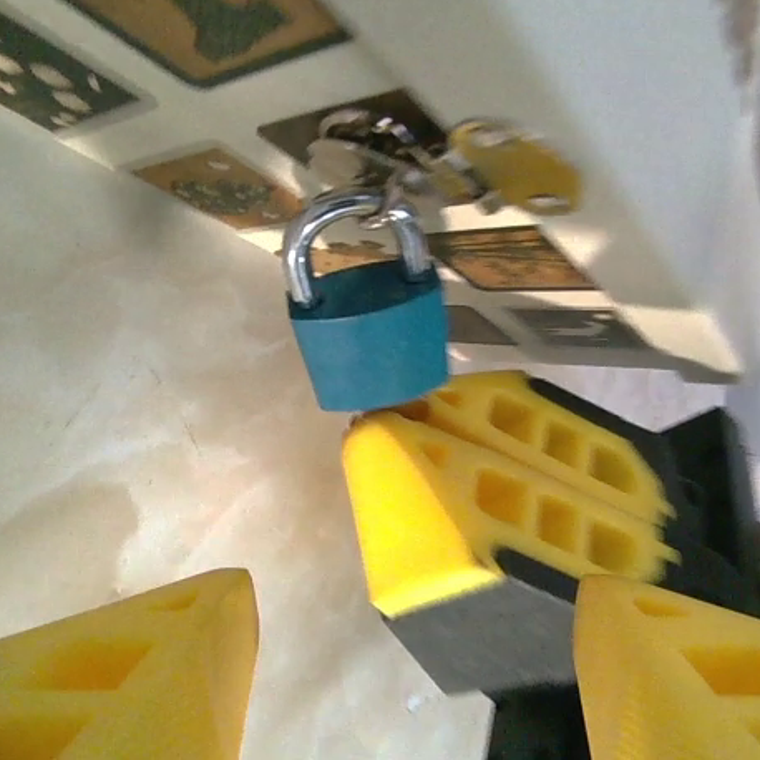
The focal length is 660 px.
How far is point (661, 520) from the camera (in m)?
0.13
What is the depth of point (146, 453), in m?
0.12
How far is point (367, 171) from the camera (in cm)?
8.9
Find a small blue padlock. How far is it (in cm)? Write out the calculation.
Pixel: (367, 321)
Opposite edges: (289, 312), (438, 282)
Size in pixels = √((438 - 289)² + (312 - 282)²) = 152 px
Actual size ≈ 2.4 cm
Distance from the camera = focal length × actual size / size in pixels = 660 × 2.4 / 152 = 10.4 cm
